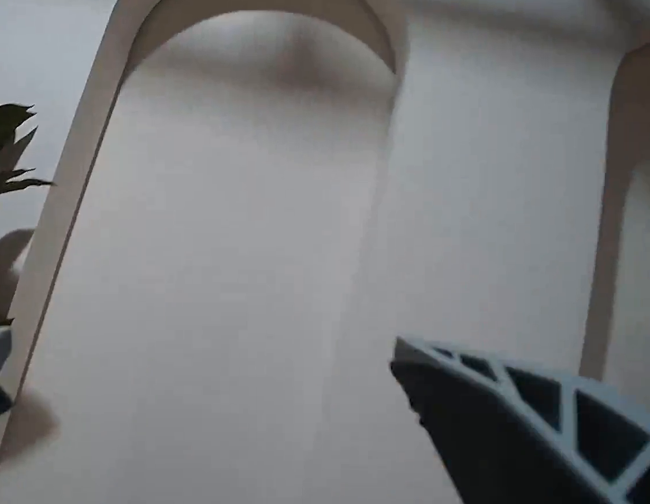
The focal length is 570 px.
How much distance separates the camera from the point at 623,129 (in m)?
1.58

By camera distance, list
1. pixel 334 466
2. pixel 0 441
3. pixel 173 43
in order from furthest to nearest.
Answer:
pixel 173 43 > pixel 0 441 > pixel 334 466

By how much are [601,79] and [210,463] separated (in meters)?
1.34

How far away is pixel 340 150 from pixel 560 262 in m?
0.59

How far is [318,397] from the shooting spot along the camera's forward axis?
1.44m

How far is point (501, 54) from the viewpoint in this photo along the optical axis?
1394 millimetres

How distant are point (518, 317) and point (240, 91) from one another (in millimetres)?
909

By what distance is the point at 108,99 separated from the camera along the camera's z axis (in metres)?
1.49

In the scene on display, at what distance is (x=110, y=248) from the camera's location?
1.47m

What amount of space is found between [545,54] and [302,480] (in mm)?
1192

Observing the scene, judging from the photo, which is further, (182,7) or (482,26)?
(182,7)

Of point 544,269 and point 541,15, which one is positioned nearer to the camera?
point 544,269

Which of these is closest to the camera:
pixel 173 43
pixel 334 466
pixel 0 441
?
pixel 334 466

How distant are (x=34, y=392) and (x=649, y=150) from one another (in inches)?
70.06

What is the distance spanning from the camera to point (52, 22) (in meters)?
1.36

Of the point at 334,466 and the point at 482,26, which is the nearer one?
the point at 334,466

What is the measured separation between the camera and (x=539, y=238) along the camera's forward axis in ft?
4.37

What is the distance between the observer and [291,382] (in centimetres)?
143.9

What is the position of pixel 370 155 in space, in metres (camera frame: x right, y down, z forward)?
(0.132, -0.252, 1.532)

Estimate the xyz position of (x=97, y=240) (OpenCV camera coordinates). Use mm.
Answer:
(-609, -17, 1471)

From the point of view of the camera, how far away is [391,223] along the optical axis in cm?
132.6

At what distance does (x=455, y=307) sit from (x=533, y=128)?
46.5 cm

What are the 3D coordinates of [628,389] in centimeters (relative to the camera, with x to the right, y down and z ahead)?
(76.2, 34.8, 147.9)
